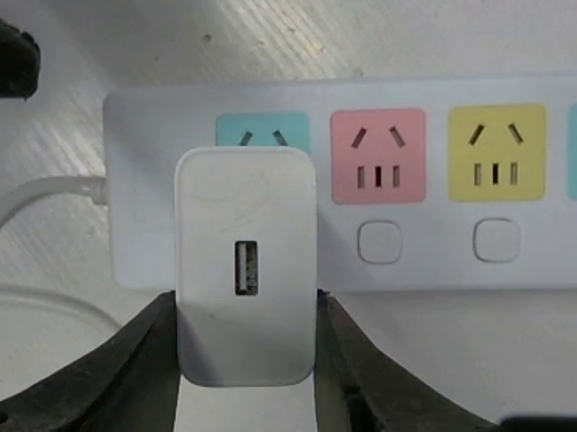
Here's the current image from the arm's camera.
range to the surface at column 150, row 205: 23.0 cm
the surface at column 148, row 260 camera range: 23.1 cm
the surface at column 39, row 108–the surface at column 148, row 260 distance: 8.7 cm
